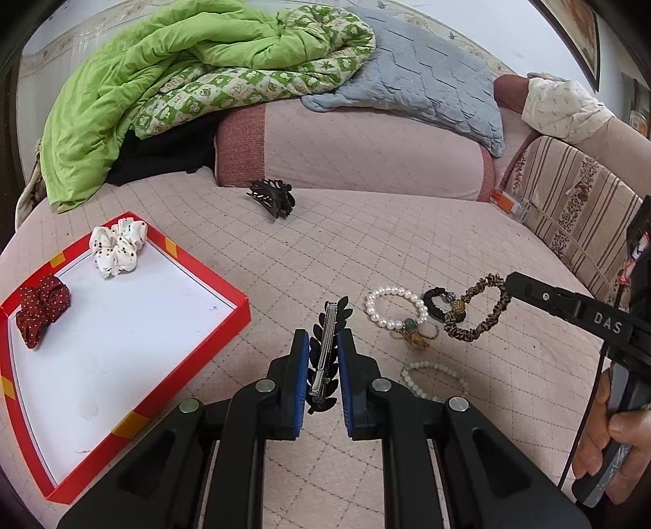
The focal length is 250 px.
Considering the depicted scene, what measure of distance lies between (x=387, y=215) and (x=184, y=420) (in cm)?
43.4

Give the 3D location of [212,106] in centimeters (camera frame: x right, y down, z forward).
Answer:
(-21.7, -32.5, 37.8)

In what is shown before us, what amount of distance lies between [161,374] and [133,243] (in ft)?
0.509

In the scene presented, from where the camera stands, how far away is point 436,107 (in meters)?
0.489

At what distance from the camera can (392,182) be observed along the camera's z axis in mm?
552

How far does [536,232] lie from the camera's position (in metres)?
0.569

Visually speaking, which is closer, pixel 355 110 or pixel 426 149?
pixel 355 110

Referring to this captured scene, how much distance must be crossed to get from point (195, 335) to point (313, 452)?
135 mm

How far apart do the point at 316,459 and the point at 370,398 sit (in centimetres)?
11.4

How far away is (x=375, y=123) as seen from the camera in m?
0.483

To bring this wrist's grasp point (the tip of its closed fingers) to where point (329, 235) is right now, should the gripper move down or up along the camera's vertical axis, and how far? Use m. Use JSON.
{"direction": "up", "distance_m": 0.087}

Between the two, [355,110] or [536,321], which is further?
[355,110]

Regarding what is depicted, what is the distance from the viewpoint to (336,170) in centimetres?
50.5

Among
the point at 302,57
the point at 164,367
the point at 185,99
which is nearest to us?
the point at 164,367

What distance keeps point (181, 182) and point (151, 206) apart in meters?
0.096

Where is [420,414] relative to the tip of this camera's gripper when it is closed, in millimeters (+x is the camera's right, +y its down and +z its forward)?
(32, 11, -63)

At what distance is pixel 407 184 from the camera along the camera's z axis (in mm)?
567

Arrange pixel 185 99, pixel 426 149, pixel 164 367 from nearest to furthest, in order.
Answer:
pixel 164 367 → pixel 185 99 → pixel 426 149

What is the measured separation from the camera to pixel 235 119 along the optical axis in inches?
16.38

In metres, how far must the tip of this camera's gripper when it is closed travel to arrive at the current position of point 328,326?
0.007

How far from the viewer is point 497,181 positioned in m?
0.654

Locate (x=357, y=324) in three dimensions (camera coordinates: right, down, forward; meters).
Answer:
(0.034, 0.051, 0.244)

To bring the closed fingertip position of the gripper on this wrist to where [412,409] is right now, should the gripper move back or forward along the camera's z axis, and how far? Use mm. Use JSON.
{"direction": "back", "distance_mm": 64}

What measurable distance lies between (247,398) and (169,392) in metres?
0.117

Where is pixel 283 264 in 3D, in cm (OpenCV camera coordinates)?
(-4.7, -0.9, 29.3)

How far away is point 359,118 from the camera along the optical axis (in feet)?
1.546

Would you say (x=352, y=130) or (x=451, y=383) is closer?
(x=451, y=383)
